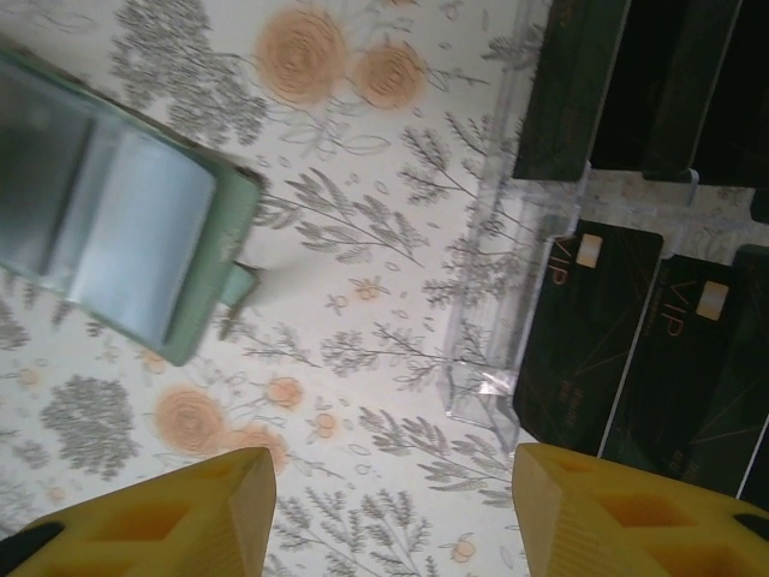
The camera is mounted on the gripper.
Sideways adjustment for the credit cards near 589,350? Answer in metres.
Right: 0.068m

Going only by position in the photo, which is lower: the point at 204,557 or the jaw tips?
The point at 204,557

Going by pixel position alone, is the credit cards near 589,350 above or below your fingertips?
Above

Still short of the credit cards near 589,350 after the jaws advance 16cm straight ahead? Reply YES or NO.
NO

